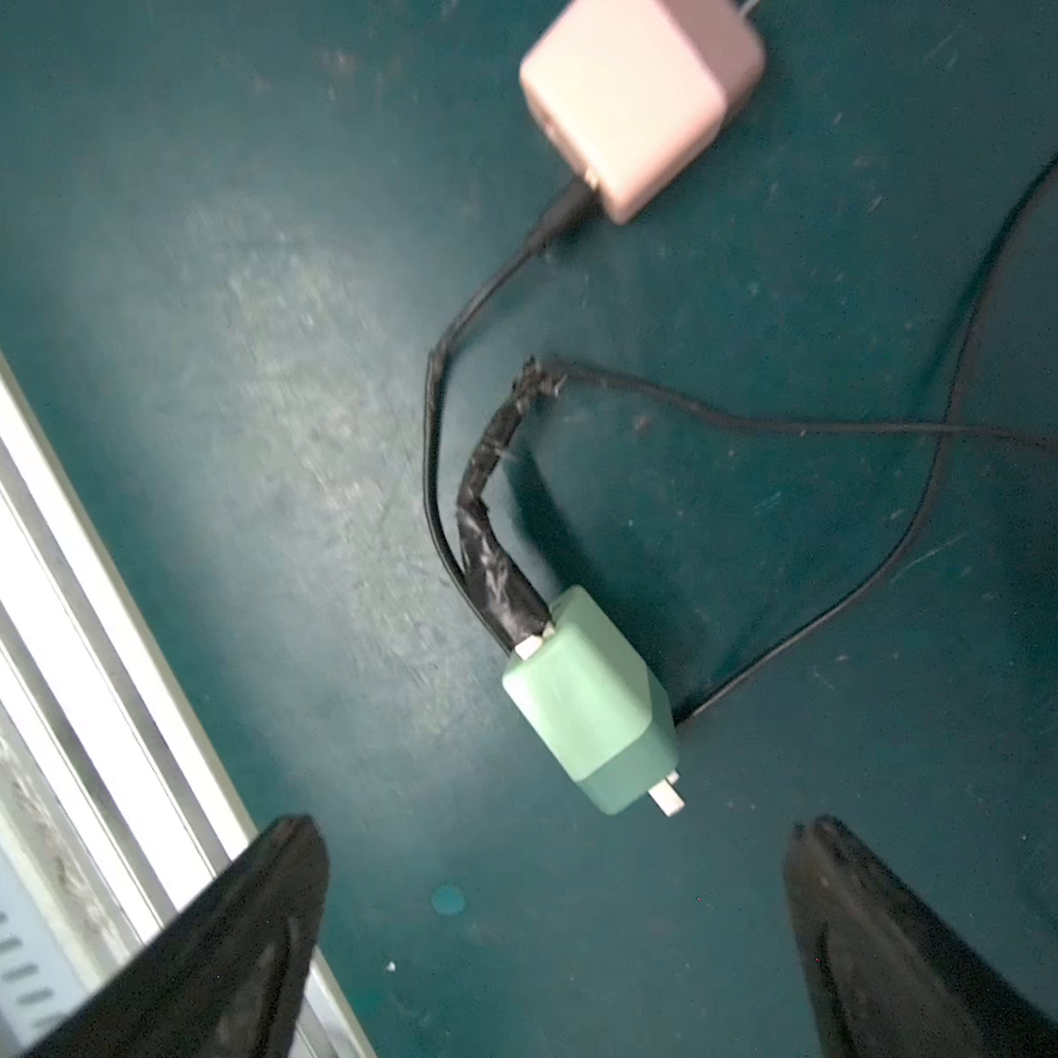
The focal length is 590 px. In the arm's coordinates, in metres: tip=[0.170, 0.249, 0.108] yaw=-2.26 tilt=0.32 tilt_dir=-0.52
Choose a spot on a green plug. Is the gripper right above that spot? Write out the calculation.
Green plug: pixel (591, 699)
Where the gripper would land: (561, 685)
Error right in the image: about 0.008 m
Error up in the image: about -0.003 m
Image right, in the arm's axes = (cos(yaw), sin(yaw)) = (cos(-2.26), sin(-2.26)) = (-0.636, -0.772)
Image up, in the arm's axes = (-sin(yaw), cos(yaw)) = (0.772, -0.636)
Move = error right * image right + error up * image up = 0.008 * (-0.636, -0.772) + (-0.003) * (0.772, -0.636) = (-0.007, -0.004) m
New position = tip + move = (0.170, 0.249) + (-0.007, -0.004) = (0.163, 0.245) m
Length of the move = sqrt((-0.007)^2 + (-0.004)^2) = 0.008 m
Lined up (within 0.02 m)? 0.008 < 0.02, so yes
